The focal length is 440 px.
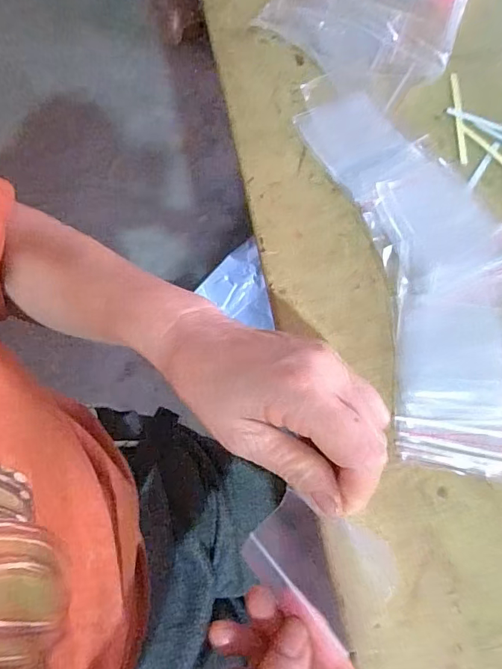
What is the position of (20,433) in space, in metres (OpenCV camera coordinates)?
(-0.127, 0.055, 0.244)

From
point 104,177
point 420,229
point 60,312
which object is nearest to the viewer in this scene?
point 60,312

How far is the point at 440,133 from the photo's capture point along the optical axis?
14.78 inches

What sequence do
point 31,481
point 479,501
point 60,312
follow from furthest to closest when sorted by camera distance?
point 60,312 → point 479,501 → point 31,481

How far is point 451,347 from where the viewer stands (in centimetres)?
30.5

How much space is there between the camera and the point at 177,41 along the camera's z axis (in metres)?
1.52

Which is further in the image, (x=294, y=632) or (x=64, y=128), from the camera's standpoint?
(x=64, y=128)

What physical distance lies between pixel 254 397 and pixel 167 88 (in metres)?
1.53

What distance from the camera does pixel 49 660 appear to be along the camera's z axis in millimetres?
235

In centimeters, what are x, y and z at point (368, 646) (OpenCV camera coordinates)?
(6.6, 17.7, 24.4)

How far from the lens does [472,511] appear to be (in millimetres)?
270

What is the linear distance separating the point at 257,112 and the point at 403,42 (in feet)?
0.48

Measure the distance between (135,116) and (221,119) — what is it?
288 mm

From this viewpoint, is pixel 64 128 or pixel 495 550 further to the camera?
pixel 64 128

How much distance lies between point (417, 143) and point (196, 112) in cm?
119.6

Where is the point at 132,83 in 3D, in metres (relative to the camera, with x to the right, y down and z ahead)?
(-0.385, -0.813, 1.482)

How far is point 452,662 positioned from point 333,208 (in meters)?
0.31

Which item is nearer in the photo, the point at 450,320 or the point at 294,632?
the point at 294,632

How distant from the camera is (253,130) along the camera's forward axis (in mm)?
383

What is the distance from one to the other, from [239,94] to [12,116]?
129.2 cm

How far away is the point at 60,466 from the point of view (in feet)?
0.86

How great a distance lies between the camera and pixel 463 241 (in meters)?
0.33

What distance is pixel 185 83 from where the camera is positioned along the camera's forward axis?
1.47 metres
